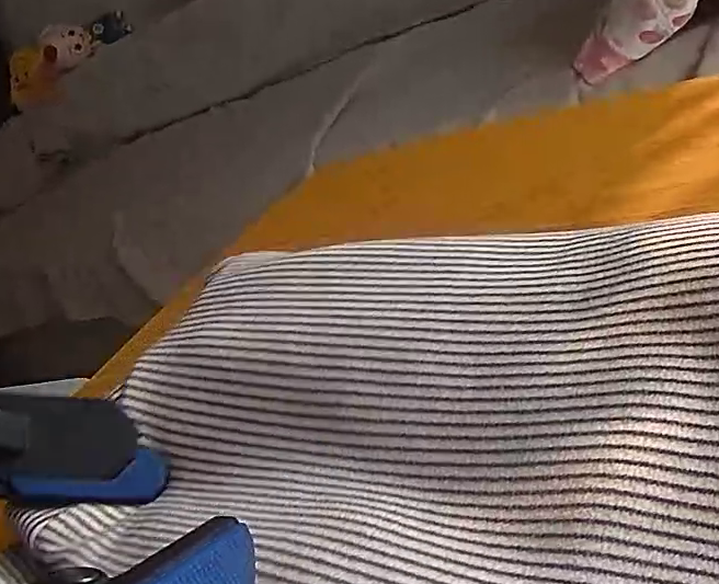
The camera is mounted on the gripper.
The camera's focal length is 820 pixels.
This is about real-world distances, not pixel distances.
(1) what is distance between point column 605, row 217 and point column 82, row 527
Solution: 249 millimetres
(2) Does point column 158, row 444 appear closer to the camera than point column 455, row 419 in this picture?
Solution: No
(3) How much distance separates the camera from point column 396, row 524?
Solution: 192 millimetres
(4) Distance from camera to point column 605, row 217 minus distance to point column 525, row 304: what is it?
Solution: 124 millimetres
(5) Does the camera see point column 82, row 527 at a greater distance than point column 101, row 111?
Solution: No
